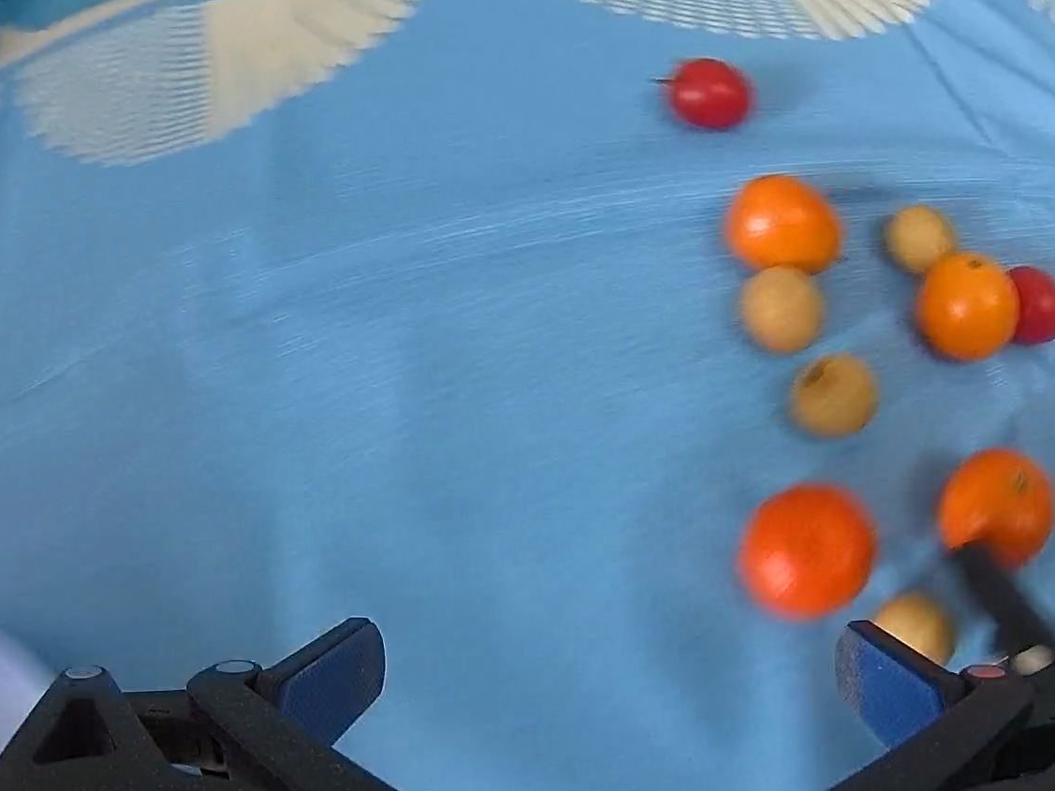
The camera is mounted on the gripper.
Can you tell whether the tan fruit seen at (782, 307) is broader than 5.9 cm?
A. Yes B. No
B
